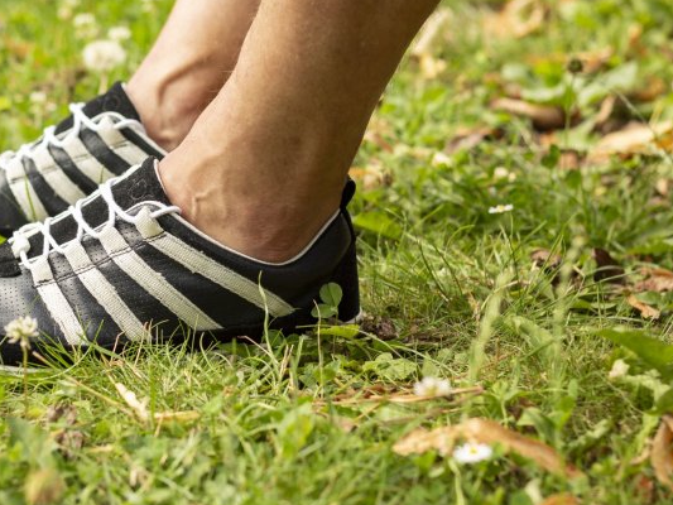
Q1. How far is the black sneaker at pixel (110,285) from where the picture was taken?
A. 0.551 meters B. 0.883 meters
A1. B.

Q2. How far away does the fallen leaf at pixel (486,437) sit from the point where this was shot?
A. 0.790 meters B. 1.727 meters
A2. A.

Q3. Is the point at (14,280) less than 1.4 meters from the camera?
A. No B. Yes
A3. B.

